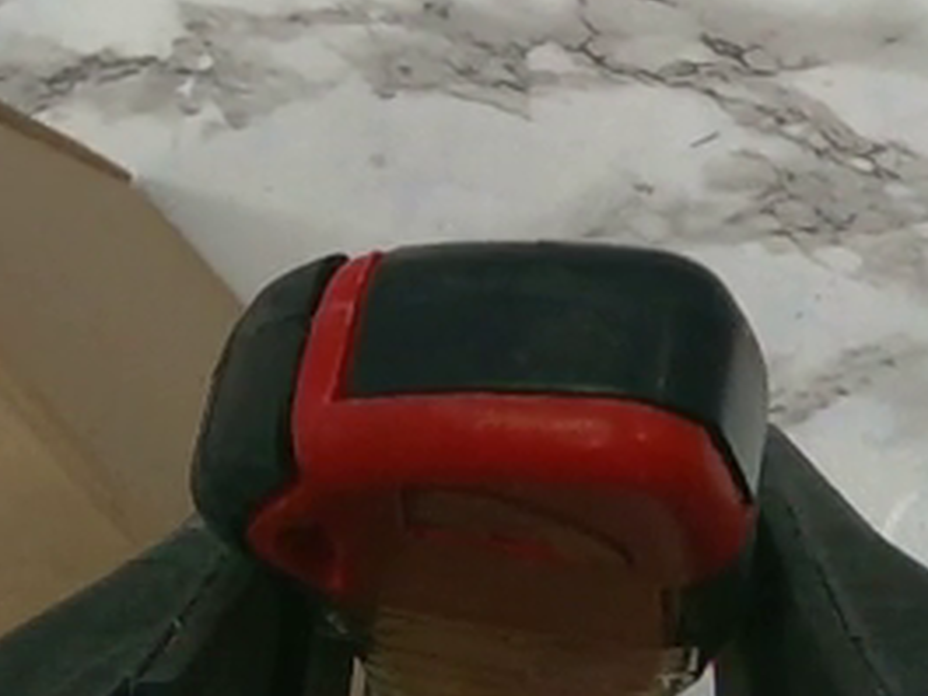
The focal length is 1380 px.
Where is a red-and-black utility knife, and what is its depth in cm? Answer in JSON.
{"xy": [495, 442], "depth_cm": 7.8}
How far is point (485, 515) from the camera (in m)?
0.086
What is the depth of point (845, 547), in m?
0.102
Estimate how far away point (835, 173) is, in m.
0.400
